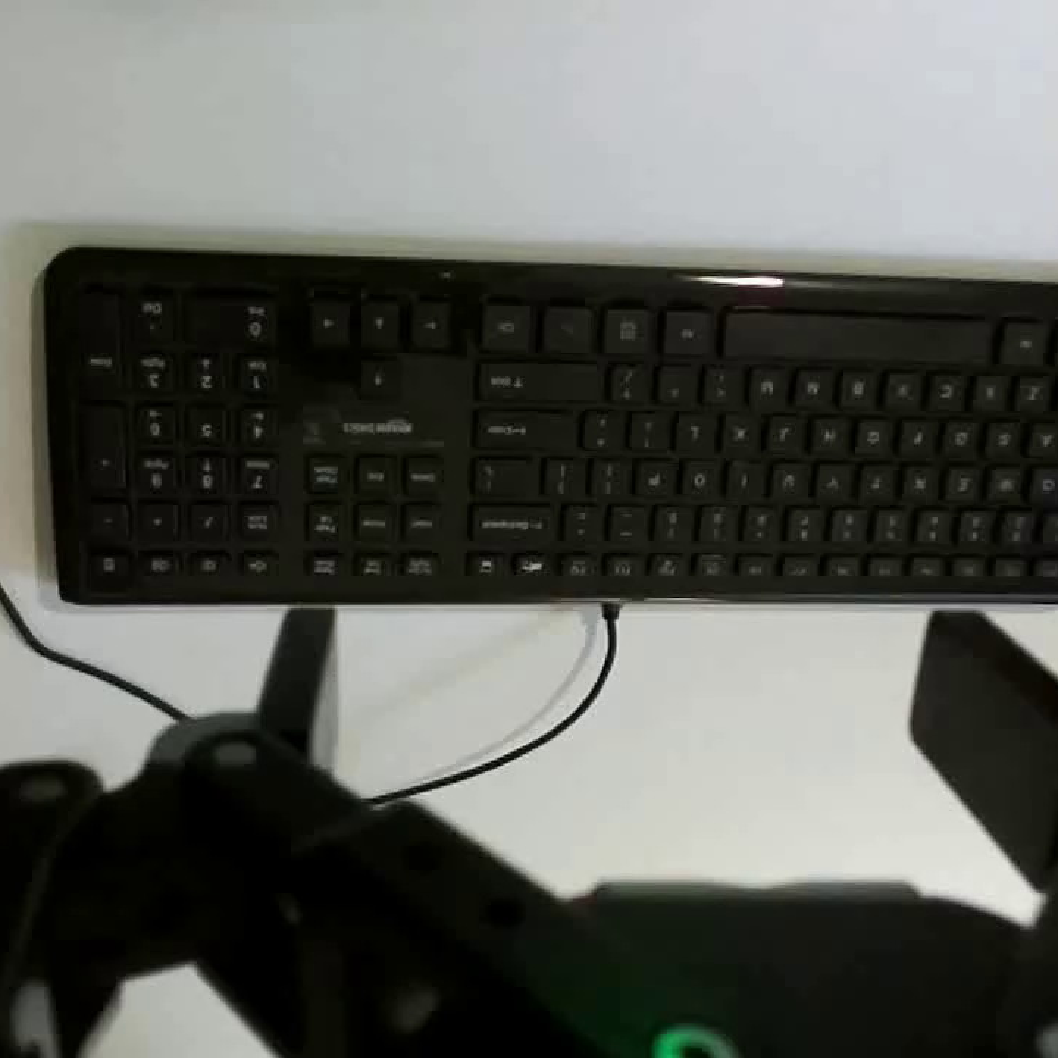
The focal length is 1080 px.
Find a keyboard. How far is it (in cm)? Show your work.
Pixel: (359, 428)
Edges: (609, 268), (609, 598)
Size in the image = 598 - 268 = 330 px
Physical size ≈ 13.4 cm
Distance = focal length × physical size / size in the image = 1080 × 13.4 / 330 = 43.9 cm
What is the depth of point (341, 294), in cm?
40.4
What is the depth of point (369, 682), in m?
0.477
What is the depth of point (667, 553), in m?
0.449
